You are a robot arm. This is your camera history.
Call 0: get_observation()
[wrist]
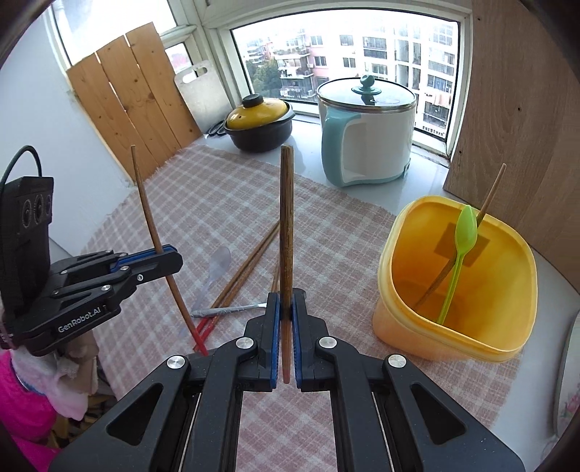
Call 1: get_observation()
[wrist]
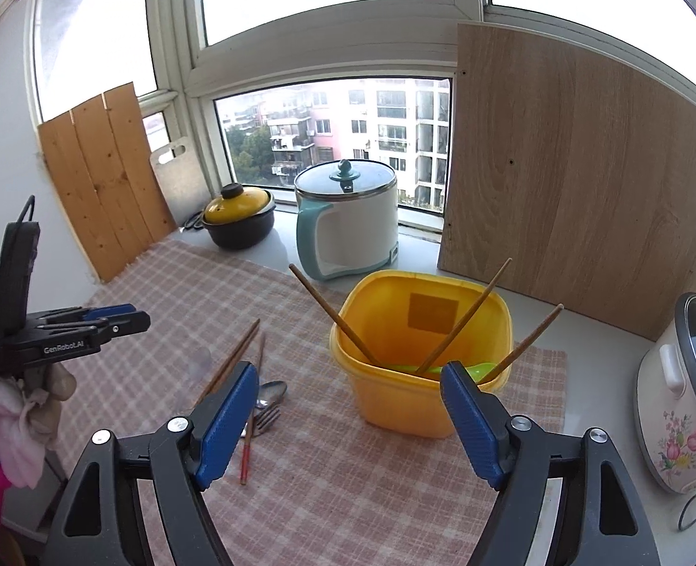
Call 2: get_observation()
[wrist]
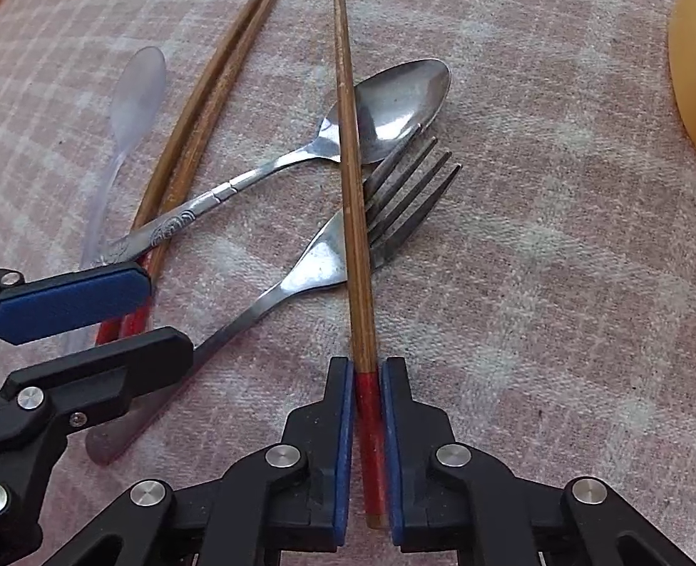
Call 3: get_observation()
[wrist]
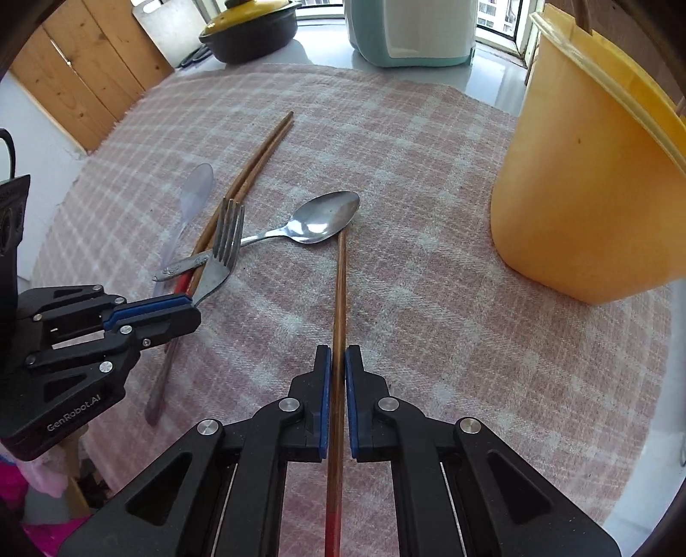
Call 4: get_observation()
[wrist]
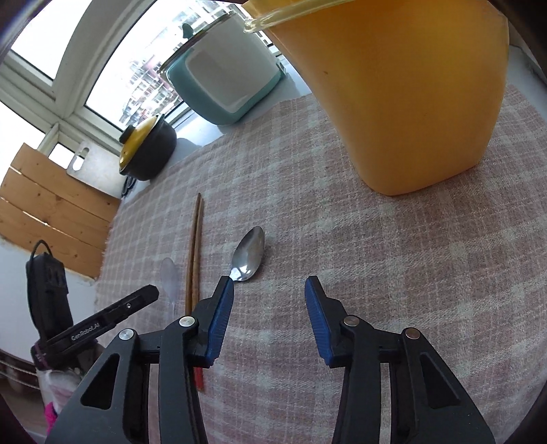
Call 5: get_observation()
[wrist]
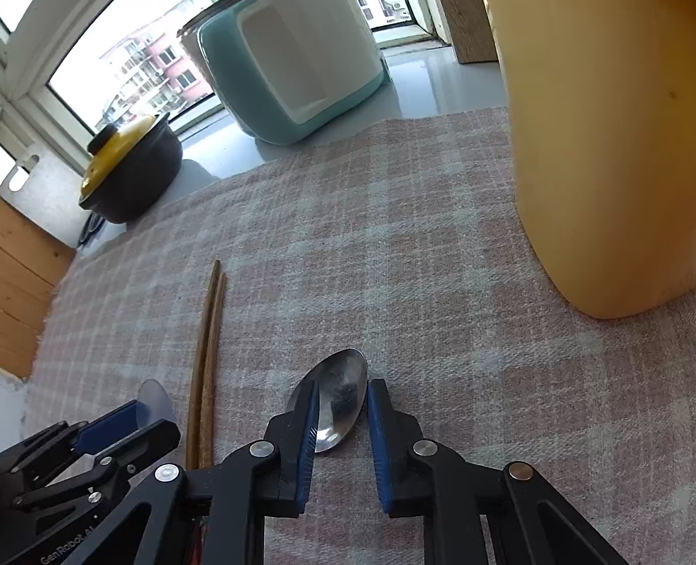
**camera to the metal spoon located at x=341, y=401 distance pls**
Estimated at 12.1cm.

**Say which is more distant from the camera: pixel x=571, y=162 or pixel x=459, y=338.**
That would be pixel x=459, y=338.

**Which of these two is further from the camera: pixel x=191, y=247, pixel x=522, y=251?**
Farther: pixel x=191, y=247

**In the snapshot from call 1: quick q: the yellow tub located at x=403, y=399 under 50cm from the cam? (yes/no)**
Yes.

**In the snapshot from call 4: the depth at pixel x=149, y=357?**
Somewhere near 6.1cm.

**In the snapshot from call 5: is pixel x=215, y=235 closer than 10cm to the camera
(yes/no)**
No.

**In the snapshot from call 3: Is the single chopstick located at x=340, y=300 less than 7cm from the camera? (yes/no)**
No.

